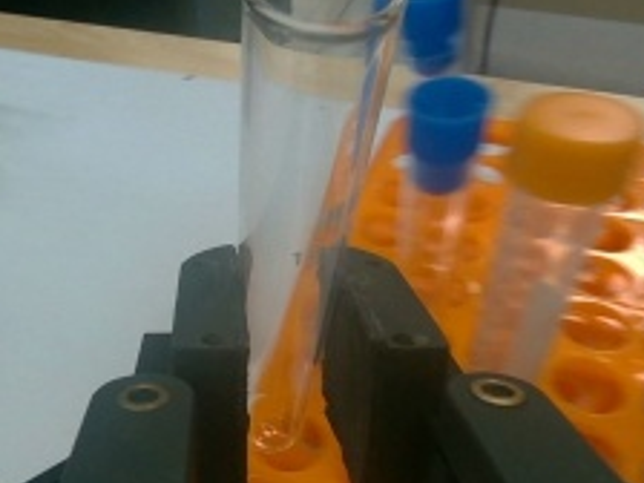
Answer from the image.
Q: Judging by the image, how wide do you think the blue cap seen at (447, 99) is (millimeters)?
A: 13
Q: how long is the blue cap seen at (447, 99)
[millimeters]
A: 22
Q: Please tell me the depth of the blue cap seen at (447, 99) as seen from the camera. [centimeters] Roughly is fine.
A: 12
